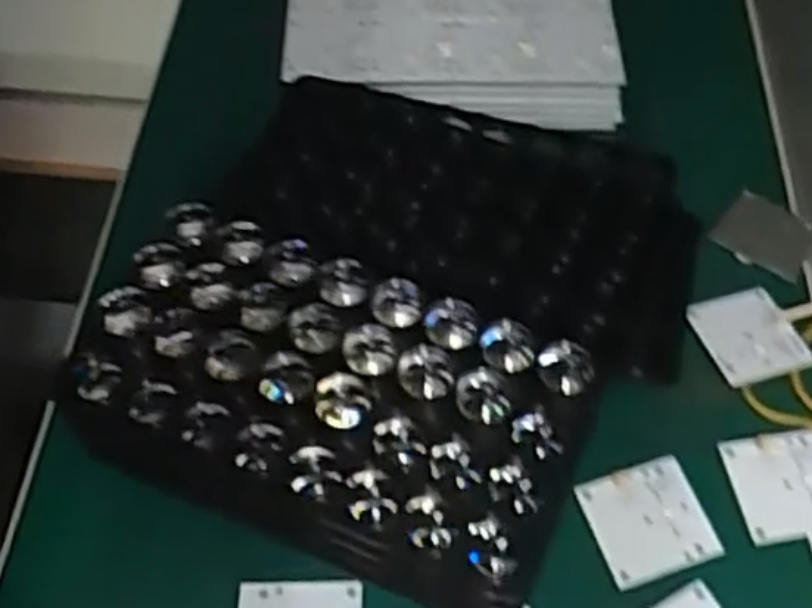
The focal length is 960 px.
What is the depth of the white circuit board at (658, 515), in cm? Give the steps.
Edges: (624, 469), (673, 575)
Real size ≈ 4.9 cm
Size in pixels = √((673 − 624)² + (575 − 469)²) = 117 px
Distance = focal length × real size / size in pixels = 960 × 4.9 / 117 = 40.2 cm
